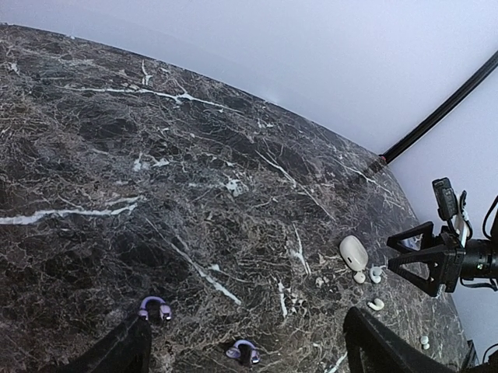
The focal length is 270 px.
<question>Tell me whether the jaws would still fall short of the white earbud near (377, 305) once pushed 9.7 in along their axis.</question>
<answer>No.</answer>
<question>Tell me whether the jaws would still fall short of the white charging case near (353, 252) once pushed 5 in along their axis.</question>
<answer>Yes.</answer>
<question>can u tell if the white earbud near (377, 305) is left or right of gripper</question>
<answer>Right.</answer>
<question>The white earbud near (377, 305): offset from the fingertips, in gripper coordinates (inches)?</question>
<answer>Right 7.8 in / down 8.2 in / forward 6.9 in.</answer>
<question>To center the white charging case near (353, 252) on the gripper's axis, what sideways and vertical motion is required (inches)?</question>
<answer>Right 6.1 in / down 5.6 in.</answer>
